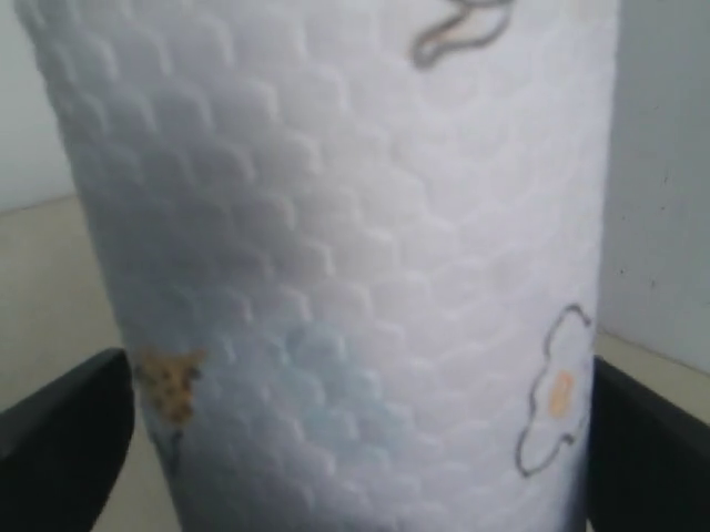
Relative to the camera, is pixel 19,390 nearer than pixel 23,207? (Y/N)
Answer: Y
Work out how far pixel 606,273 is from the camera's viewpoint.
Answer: about 13.5in
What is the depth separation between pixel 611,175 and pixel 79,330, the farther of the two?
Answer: about 4.1in
